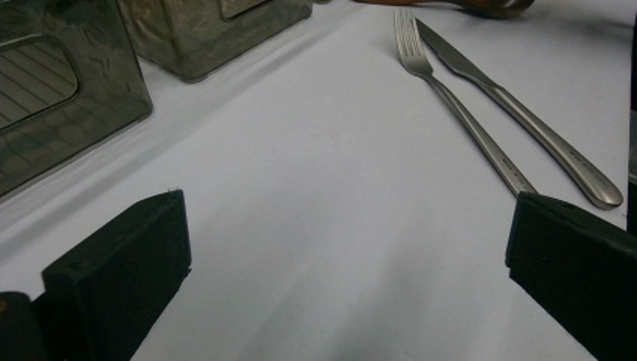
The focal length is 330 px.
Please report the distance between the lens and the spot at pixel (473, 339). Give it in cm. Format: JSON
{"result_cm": 13.4}
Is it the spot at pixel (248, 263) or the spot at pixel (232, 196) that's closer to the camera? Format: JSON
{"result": "spot at pixel (248, 263)"}
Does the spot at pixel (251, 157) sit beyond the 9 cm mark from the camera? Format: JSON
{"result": true}
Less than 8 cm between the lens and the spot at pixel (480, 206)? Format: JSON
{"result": false}
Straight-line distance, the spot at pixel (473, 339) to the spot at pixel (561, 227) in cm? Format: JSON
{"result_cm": 8.6}
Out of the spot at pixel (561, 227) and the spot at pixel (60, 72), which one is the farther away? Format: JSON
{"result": "spot at pixel (60, 72)"}
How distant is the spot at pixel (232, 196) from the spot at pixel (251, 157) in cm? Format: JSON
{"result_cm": 2.9}
